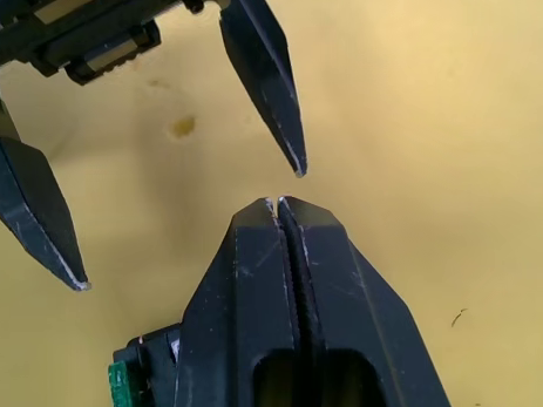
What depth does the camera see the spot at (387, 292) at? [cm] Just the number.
7.1

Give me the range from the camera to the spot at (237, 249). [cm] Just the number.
7.4

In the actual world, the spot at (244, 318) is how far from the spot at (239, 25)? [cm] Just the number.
10.0

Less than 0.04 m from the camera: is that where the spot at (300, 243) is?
no

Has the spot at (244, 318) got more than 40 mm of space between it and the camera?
yes

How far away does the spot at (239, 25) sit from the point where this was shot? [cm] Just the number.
13.5

